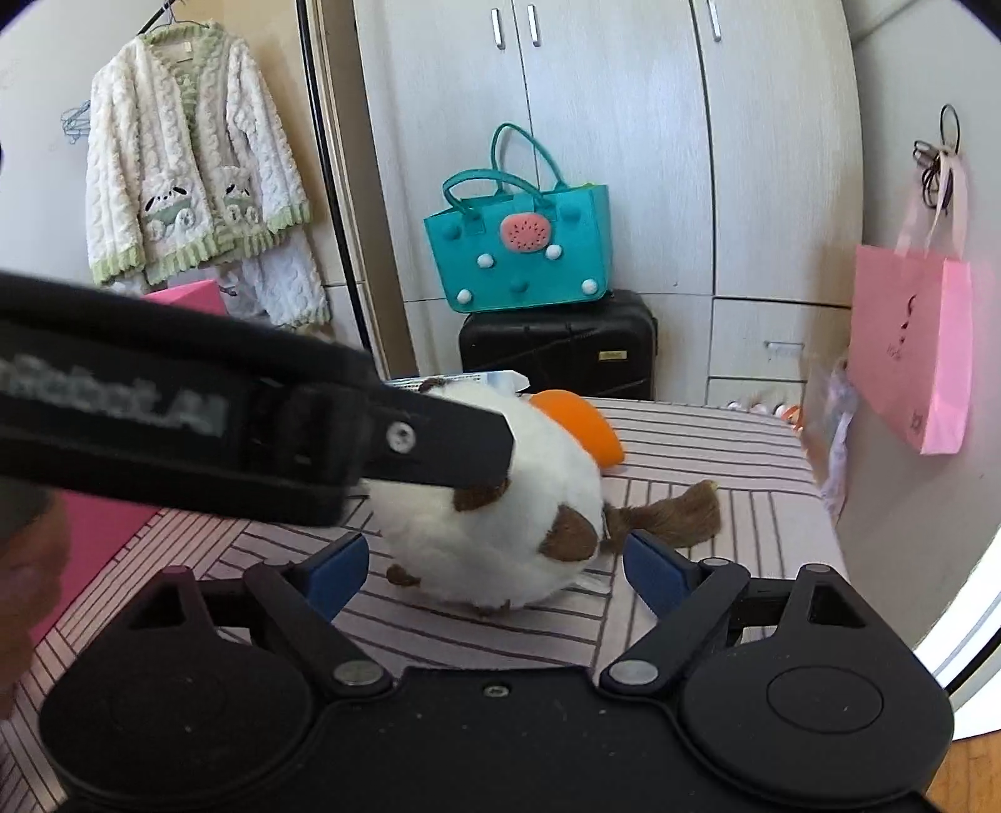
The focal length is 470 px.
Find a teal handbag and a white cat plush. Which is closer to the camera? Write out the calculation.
Teal handbag: pixel (530, 246), depth ≈ 70.6 cm
White cat plush: pixel (516, 543), depth ≈ 12.9 cm
Compare the depths: 12.9 < 70.6
Closer: white cat plush
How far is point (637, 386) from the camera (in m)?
0.765
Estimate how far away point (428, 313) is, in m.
1.025
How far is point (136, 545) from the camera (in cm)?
20.2
